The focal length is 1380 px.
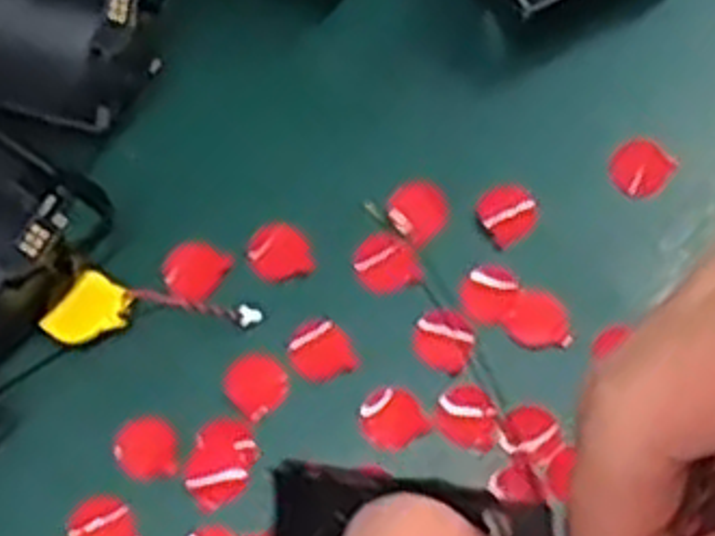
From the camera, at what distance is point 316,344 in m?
0.366

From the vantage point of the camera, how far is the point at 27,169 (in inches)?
14.45

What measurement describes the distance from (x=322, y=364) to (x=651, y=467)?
0.561 feet

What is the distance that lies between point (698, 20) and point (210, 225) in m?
0.152

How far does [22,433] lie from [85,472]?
0.020m

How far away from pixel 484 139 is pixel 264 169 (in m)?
0.062

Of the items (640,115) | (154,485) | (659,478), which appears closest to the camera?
(659,478)

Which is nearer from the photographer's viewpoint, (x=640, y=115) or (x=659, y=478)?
(x=659, y=478)

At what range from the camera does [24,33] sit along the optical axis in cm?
38.6

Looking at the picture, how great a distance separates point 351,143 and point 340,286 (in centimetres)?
4.2

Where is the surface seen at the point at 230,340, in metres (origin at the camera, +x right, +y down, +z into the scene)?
(-0.034, 0.019, 0.365)

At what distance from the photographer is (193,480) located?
0.352 m

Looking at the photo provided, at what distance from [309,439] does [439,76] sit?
0.111 metres

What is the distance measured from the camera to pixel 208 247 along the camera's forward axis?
14.71 inches

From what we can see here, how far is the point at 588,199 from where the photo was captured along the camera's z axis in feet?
1.246

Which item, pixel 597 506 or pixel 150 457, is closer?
pixel 597 506

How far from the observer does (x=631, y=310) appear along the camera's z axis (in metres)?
0.369

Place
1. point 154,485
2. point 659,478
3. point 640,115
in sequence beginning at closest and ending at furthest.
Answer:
point 659,478, point 154,485, point 640,115

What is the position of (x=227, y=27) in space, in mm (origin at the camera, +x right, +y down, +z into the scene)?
(-37, -68, 394)

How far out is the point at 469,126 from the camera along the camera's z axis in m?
0.388

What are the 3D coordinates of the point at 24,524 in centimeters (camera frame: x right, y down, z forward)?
(-8.5, 6.5, 34.9)

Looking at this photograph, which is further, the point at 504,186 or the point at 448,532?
the point at 504,186

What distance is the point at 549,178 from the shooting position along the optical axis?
381mm
